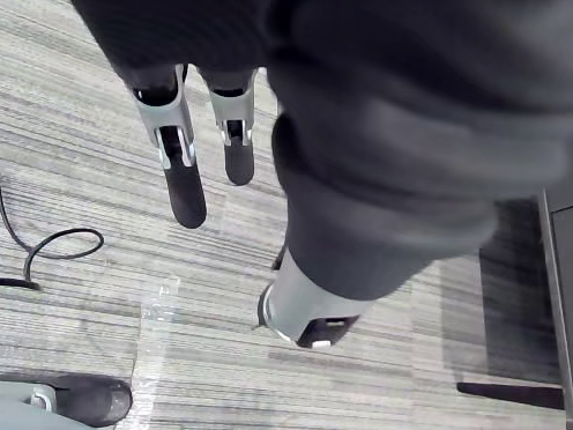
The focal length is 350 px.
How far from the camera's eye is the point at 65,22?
2.119ft

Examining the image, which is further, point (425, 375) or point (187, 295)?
point (425, 375)

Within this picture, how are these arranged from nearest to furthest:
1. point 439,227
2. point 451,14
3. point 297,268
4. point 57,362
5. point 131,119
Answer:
point 451,14, point 439,227, point 297,268, point 57,362, point 131,119

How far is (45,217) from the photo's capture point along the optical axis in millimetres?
551

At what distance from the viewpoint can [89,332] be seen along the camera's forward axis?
0.536 m

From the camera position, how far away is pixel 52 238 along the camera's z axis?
549mm

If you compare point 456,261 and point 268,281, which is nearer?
point 268,281

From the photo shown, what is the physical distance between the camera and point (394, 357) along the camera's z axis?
2.544 feet

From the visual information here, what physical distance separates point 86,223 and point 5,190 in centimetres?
12.3

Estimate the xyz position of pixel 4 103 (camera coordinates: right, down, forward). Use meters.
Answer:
(-0.459, -0.180, 0.566)

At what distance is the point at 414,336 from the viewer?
32.10 inches

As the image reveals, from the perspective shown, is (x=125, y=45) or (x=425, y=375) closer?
(x=125, y=45)

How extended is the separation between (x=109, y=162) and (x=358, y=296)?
2.054 ft

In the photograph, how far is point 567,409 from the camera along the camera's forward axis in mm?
579

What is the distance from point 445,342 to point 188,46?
94.6cm

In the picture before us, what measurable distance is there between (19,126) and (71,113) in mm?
80

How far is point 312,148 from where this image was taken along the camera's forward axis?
2.40 inches

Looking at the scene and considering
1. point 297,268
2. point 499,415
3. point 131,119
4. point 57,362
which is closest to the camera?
point 297,268

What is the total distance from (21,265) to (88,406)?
232mm

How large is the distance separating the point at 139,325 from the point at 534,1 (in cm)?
62.9

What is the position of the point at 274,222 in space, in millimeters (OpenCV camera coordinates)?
(-26, 18, 733)

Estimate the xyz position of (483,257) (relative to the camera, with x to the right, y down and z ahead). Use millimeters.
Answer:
(559, 123, 1007)

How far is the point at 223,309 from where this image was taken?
2.101 ft
